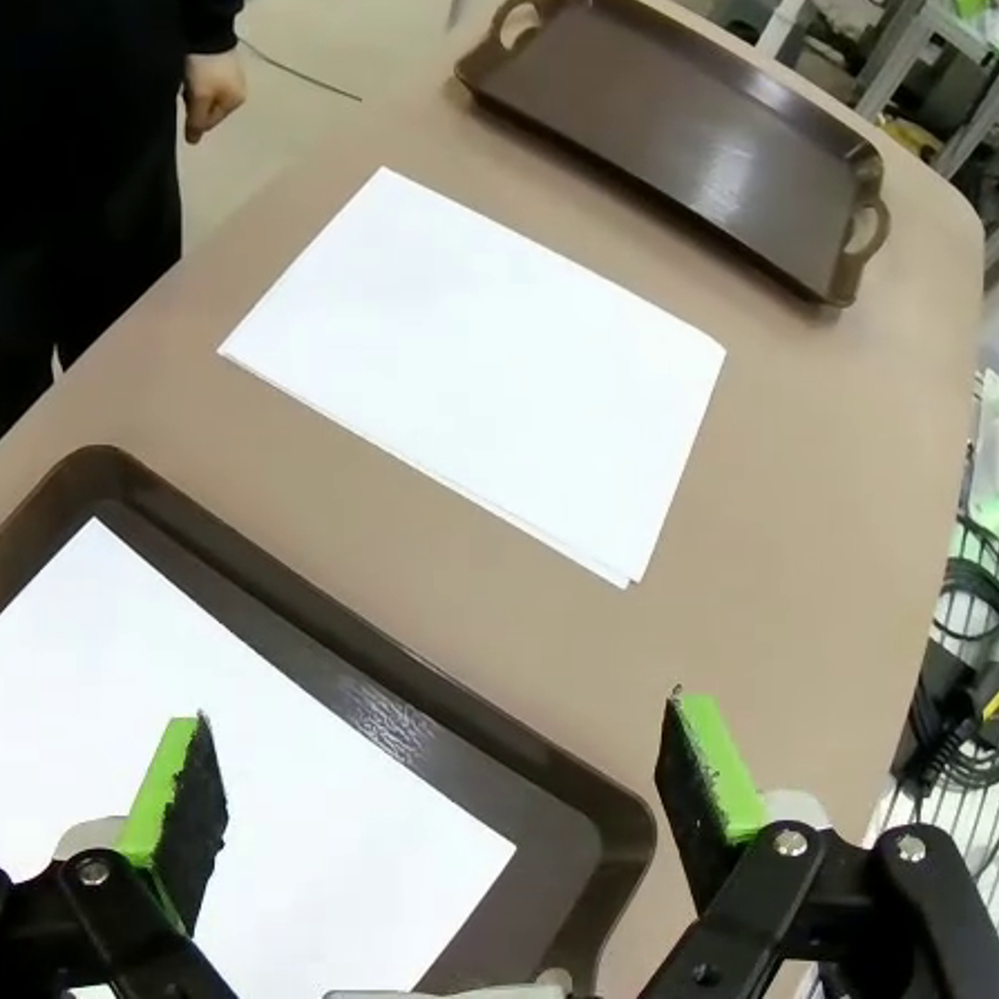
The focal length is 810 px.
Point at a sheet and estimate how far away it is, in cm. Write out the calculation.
Location: (499, 367)
Opposite edges: (304, 252), (681, 471)
Size in pixels = √((681 − 304)² + (471 − 252)²) = 436 px
Actual size ≈ 29.8 cm
Distance from the camera = focal length × actual size / size in pixels = 810 × 29.8 / 436 = 55.4 cm
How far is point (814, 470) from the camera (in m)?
0.537
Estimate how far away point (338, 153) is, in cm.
59.6
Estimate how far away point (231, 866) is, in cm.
37.2
